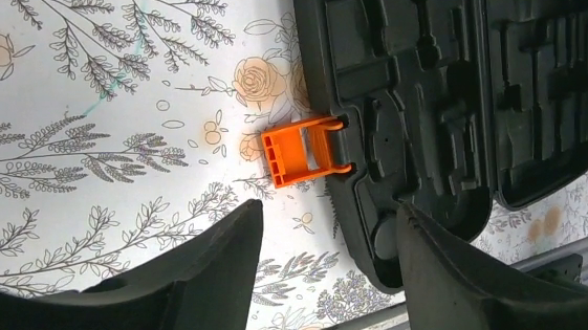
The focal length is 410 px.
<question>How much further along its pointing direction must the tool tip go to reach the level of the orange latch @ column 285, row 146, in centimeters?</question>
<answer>About 8.4 centimeters, forward only.</answer>
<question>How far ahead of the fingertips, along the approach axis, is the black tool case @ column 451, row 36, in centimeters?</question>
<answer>Close to 17.6 centimeters.</answer>
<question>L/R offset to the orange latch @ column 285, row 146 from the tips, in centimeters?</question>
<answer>Looks like 2.8 centimeters to the left.</answer>
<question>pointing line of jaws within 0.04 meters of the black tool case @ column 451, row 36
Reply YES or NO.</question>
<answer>NO</answer>
